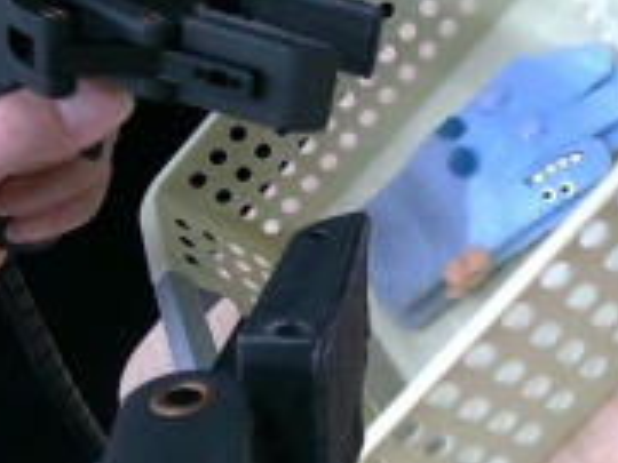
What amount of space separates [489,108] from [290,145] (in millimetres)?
106

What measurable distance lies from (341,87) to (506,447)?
202mm

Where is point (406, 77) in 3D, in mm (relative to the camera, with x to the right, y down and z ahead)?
(51, -79, 376)

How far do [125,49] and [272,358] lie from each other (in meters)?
0.145

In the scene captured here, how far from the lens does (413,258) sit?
30.2 centimetres

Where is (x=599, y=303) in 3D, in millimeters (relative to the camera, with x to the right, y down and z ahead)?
(83, 21, 204)

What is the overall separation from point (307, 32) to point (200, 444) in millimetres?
200

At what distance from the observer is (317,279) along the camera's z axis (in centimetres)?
8.4

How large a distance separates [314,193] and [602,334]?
202 millimetres

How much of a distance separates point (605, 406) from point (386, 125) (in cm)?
19.4

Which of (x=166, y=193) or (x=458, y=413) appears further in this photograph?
(x=166, y=193)

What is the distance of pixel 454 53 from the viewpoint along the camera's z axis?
0.373m

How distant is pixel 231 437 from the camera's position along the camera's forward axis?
0.066m

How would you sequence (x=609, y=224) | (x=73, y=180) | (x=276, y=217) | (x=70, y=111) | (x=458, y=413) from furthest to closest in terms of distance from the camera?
(x=276, y=217) > (x=73, y=180) > (x=70, y=111) > (x=458, y=413) > (x=609, y=224)

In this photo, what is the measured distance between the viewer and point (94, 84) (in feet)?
0.768

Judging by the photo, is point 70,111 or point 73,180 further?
point 73,180

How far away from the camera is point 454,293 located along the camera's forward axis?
28.9 centimetres

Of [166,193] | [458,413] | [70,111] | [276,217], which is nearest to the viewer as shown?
[458,413]

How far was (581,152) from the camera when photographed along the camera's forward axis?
0.887 feet

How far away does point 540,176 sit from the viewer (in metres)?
0.275

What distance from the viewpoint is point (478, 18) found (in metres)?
0.367

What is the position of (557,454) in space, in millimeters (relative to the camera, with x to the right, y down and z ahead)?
(84, 75, 242)

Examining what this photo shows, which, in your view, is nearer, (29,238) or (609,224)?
(609,224)
